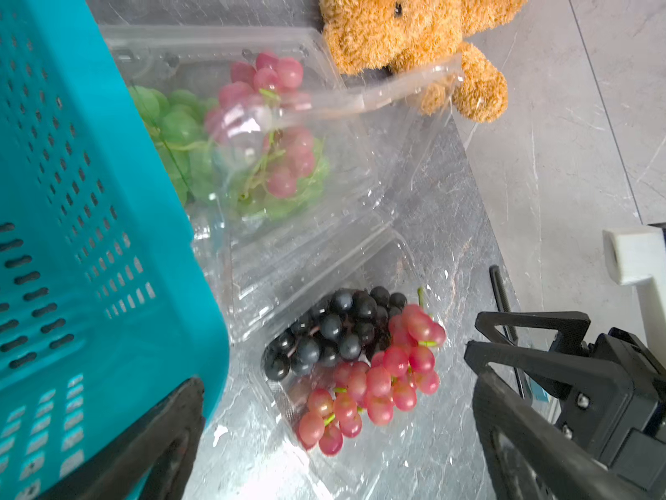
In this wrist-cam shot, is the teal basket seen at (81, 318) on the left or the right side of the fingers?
left

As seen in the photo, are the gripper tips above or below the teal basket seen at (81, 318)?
below

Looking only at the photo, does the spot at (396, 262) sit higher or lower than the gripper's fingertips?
higher

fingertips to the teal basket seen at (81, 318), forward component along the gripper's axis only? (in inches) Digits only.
2.1

